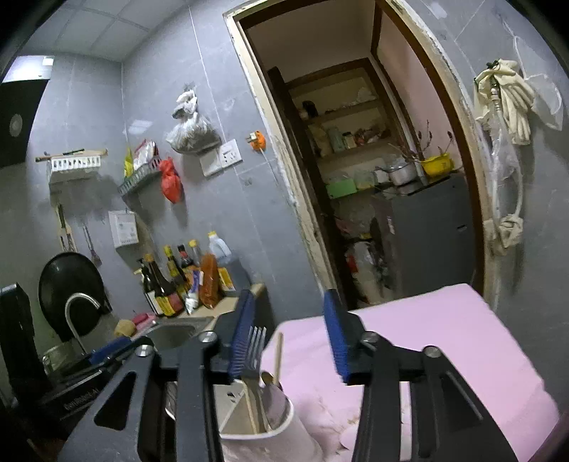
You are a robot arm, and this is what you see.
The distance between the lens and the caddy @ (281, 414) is 13.8 cm.
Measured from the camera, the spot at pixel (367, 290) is 165.7 cm away.
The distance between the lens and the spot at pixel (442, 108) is 80.6 cm.
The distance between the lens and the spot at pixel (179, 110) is 64.9 cm.
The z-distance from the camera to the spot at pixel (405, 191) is 104.5 cm.
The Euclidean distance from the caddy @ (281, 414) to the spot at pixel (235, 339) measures 11.7 cm.
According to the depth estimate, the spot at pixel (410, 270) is 105.2 cm from the camera.
